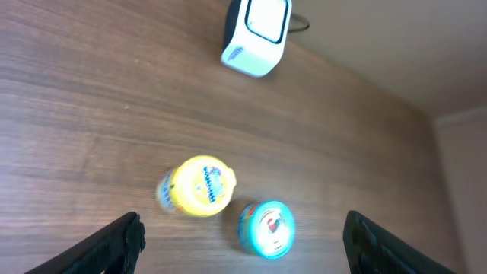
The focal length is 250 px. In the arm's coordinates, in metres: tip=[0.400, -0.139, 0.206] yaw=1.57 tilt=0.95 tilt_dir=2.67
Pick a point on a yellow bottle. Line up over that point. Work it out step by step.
Yellow bottle: at (196, 186)
Spot straight below the gripper: (133, 226)
Error right in the image ≈ 0.032 m
Error up in the image ≈ 0.034 m
Image right, in the arm's axes = (cos(yaw), sin(yaw)) = (cos(1.57), sin(1.57)) = (0.001, 1.000)
Image up, in the arm's axes = (-sin(yaw), cos(yaw)) = (-1.000, 0.001)
Move = error right × image right + error up × image up = 0.032 × (0.001, 1.000) + 0.034 × (-1.000, 0.001) = (-0.034, 0.032) m
Goal = tip + move = (0.400, -0.139) + (-0.034, 0.032) = (0.366, -0.107) m
Length of the move = √((-0.034)² + 0.032²) = 0.047 m
Lined up before moving (within 0.02 m)? 0.047 ≥ 0.02, so no
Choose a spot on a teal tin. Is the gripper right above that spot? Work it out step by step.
Teal tin: at (267, 227)
Spot straight below the gripper: (133, 226)
Error right in the image ≈ 0.156 m
Error up in the image ≈ 0.000 m
Image right, in the arm's axes = (cos(yaw), sin(yaw)) = (cos(1.57), sin(1.57)) = (0.001, 1.000)
Image up, in the arm's axes = (-sin(yaw), cos(yaw)) = (-1.000, 0.001)
Move = error right × image right + error up × image up = 0.156 × (0.001, 1.000) + 0.000 × (-1.000, 0.001) = (0.000, 0.156) m
Goal = tip + move = (0.400, -0.139) + (0.000, 0.156) = (0.400, 0.017) m
Length of the move = √(0.000² + 0.156²) = 0.156 m
Lined up (within 0.02 m)? 0.156 ≥ 0.02, so no
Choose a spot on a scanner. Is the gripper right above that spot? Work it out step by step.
Scanner: at (256, 34)
Spot straight below the gripper: (133, 226)
Error right in the image ≈ 0.116 m
Error up in the image ≈ 0.267 m
Image right, in the arm's axes = (cos(yaw), sin(yaw)) = (cos(1.57), sin(1.57)) = (0.001, 1.000)
Image up, in the arm's axes = (-sin(yaw), cos(yaw)) = (-1.000, 0.001)
Move = error right × image right + error up × image up = 0.116 × (0.001, 1.000) + 0.267 × (-1.000, 0.001) = (-0.267, 0.116) m
Goal = tip + move = (0.400, -0.139) + (-0.267, 0.116) = (0.133, -0.023) m
Length of the move = √((-0.267)² + 0.116²) = 0.291 m
Lined up (within 0.02 m)? 0.291 ≥ 0.02, so no
